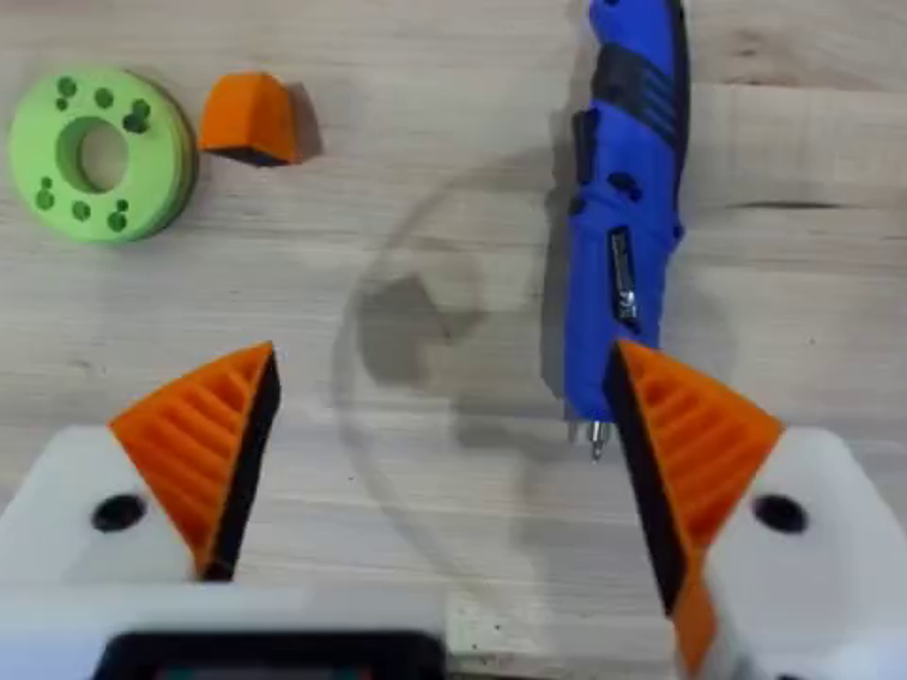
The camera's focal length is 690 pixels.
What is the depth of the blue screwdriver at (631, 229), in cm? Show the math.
Physical size ~ 5.4 cm
Edge pixels: (569, 227), (682, 232)
Size in the image = sqrt((682 - 569)**2 + (232 - 227)**2) = 113 px
Distance = focal length * physical size / size in the image = 690 * 5.4 / 113 = 33.0 cm
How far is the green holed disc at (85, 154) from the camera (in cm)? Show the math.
Physical size ~ 9.2 cm
Edge pixels: (10, 154), (195, 154)
Size in the image = 195 - 10 = 185 px
Distance = focal length * physical size / size in the image = 690 * 9.2 / 185 = 34.3 cm
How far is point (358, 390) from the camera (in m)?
0.380
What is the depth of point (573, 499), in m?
0.384
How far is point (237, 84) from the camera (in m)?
0.302
